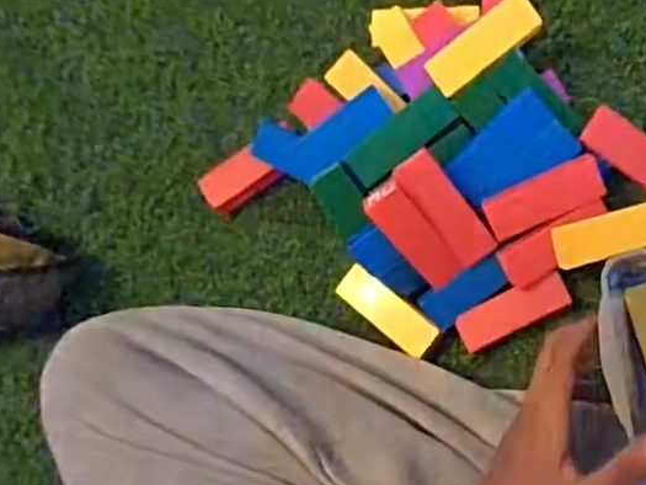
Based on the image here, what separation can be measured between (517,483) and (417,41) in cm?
33.4

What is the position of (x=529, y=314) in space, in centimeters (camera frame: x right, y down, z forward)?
(15.2, 5.2, 52.3)

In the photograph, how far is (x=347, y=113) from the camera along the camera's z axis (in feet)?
1.89

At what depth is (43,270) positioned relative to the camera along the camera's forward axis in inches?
27.79

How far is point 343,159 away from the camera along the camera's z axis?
560 millimetres

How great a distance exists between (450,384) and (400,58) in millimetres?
249

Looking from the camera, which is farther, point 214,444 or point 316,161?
point 316,161

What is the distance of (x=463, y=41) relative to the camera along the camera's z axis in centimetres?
52.5

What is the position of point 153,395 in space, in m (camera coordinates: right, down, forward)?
(-0.098, 0.095, 0.477)

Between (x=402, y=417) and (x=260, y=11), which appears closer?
(x=402, y=417)

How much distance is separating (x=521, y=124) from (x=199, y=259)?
291 millimetres

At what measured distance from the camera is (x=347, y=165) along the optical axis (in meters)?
0.56

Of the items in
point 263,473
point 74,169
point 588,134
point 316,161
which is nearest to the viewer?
point 263,473

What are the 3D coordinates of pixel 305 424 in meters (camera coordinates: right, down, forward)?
(-0.009, 0.116, 0.475)

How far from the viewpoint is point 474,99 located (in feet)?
1.75

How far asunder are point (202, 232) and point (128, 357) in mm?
190

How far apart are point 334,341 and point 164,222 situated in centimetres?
20.9

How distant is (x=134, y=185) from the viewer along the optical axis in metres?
0.69

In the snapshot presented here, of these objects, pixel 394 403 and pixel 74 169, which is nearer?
pixel 394 403

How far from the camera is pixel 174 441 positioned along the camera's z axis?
1.538ft

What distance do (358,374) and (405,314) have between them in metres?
0.07

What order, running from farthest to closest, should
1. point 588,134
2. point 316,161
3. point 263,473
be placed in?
point 316,161
point 588,134
point 263,473

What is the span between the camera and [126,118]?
0.71m
